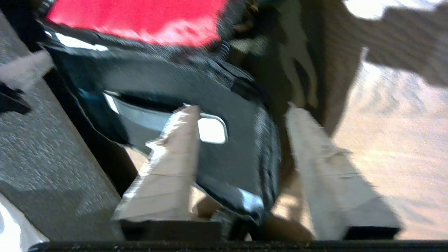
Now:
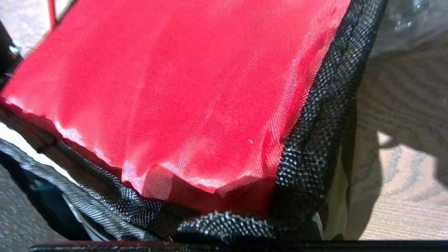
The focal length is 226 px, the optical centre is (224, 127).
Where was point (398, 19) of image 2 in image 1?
out of view
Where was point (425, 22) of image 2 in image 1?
out of view
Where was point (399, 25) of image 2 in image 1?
out of view
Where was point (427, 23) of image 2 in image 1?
out of view
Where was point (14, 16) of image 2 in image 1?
out of view
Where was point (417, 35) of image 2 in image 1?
out of view
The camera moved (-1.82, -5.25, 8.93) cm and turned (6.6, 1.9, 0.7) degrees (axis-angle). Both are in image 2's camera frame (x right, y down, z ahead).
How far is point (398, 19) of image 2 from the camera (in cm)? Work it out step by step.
Match in image 1: out of view, so can't triangulate
Depth by eye ≈ 15.0 cm
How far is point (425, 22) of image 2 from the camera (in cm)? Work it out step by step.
Match in image 1: out of view, so can't triangulate
Depth by eye ≈ 14.5 cm
